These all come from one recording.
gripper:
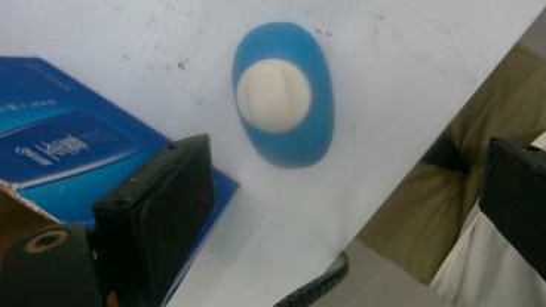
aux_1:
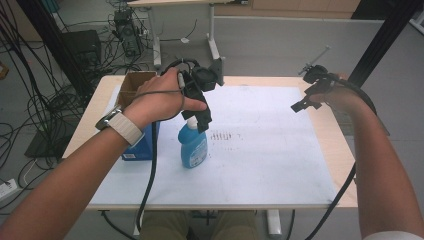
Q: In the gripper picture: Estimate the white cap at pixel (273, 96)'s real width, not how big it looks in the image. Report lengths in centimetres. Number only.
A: 3.1
